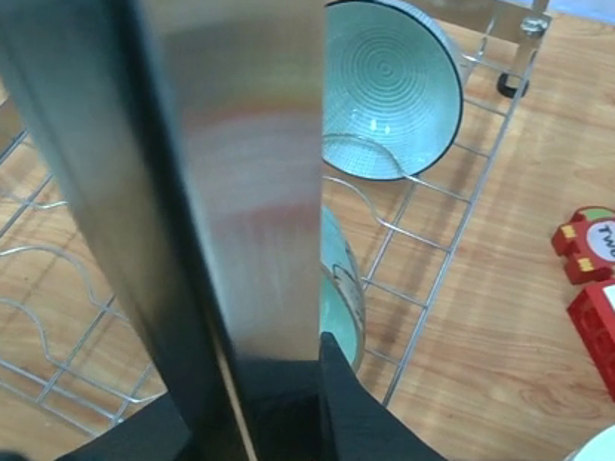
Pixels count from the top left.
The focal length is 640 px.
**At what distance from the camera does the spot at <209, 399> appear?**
Approx. 7.6 cm

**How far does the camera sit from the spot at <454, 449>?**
Approx. 35.0 cm

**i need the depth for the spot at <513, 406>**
Approx. 36.4 cm

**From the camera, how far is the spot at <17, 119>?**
Approx. 47.9 cm

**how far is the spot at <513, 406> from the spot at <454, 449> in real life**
Approx. 4.5 cm

